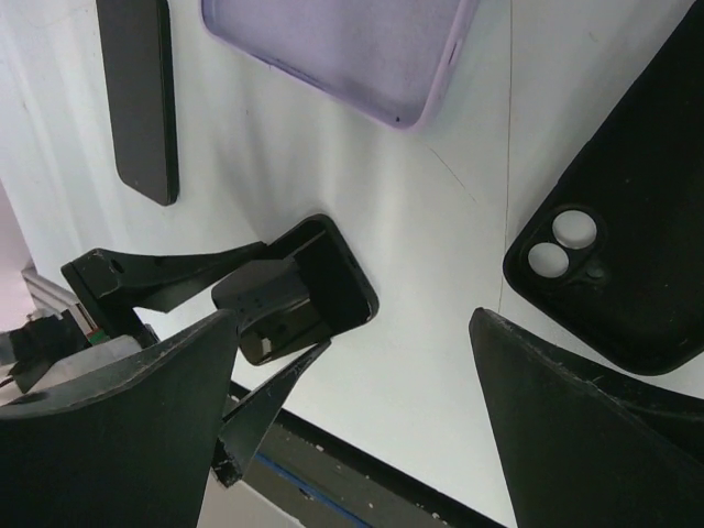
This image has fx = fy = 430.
Is the distance from the camera to the point at <231, 239> smaller than the distance from the camera to the point at <217, 62>?
Answer: No
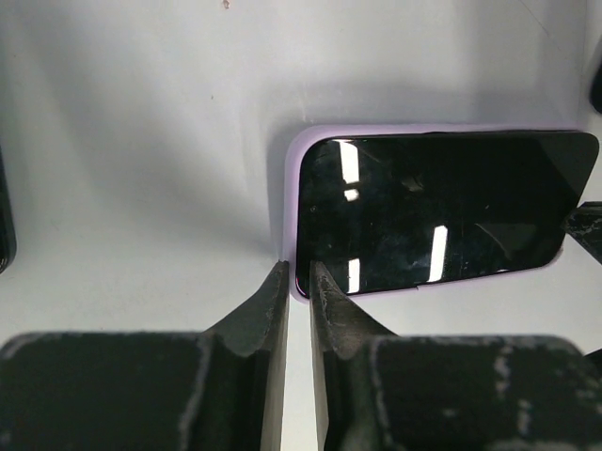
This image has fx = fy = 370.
Is the distance from the camera to the point at <180, 111> smaller than the distance from the camera to the point at <324, 301>?
Answer: No
